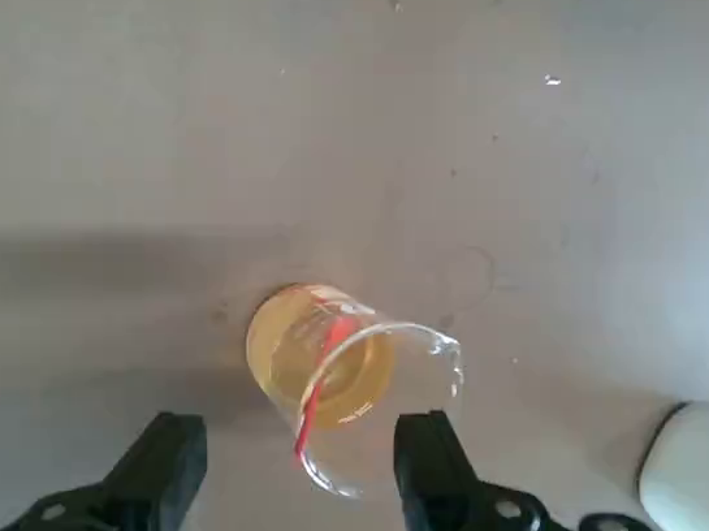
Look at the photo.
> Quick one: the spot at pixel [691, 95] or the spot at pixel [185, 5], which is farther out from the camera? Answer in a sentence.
Between the spot at pixel [185, 5] and the spot at pixel [691, 95], the object deeper in the scene is the spot at pixel [691, 95].
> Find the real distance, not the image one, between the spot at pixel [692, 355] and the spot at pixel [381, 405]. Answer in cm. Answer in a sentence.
The direct distance between the spot at pixel [692, 355] and the spot at pixel [381, 405] works out to 34.9 centimeters.
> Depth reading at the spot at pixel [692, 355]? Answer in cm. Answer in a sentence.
The distance from the camera to the spot at pixel [692, 355] is 46.0 centimeters.
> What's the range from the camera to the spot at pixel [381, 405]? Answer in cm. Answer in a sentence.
Measured from the camera, the spot at pixel [381, 405] is 26.4 centimeters away.
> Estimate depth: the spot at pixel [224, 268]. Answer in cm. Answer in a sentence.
The distance from the camera to the spot at pixel [224, 268] is 26.2 centimeters.
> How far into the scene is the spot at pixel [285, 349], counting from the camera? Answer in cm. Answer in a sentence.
Relative to the camera, the spot at pixel [285, 349] sits at a depth of 23.3 centimeters.
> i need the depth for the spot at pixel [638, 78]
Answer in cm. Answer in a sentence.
From the look of it, the spot at pixel [638, 78] is 36.5 centimeters from the camera.
